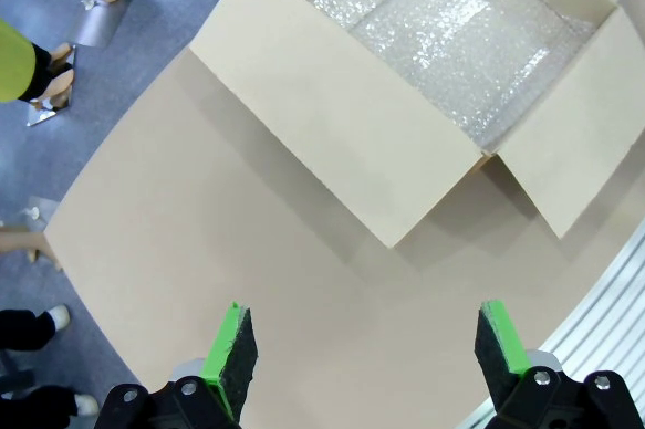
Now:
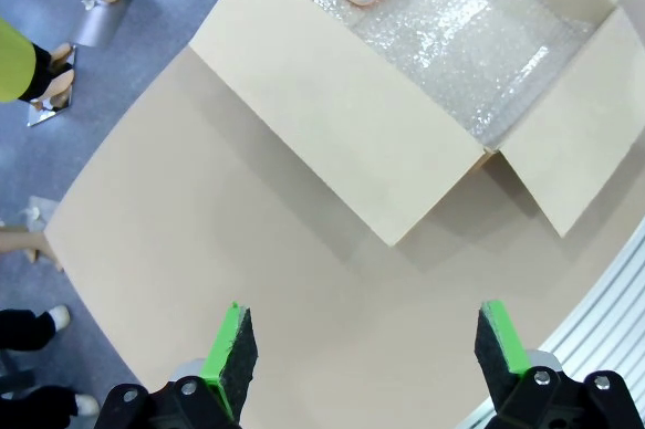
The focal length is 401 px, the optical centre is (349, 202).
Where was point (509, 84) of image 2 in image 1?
[509, 85]
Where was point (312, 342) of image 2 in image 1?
[311, 342]
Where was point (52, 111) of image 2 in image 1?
[52, 110]
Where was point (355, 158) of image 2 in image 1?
[354, 160]
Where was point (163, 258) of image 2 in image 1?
[162, 258]
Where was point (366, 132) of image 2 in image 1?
[365, 133]
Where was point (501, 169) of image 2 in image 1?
[499, 172]
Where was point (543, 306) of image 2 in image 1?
[542, 307]
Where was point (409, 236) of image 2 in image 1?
[409, 236]
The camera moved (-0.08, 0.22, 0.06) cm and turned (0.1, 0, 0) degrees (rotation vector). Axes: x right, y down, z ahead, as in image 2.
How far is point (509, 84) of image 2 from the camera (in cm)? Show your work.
Same point in image 1: (509, 85)
Lens distortion: too large to triangulate
Depth ≈ 43.8 cm
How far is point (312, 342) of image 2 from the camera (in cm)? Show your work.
Same point in image 1: (311, 342)
Lens distortion: small
Corrected for the turn = (311, 342) rotated by (-0.1, 0, 0) degrees = (311, 343)
Parallax in x = 311 - 312 = -1 px, too small to triangulate
Depth ≈ 44.2 cm
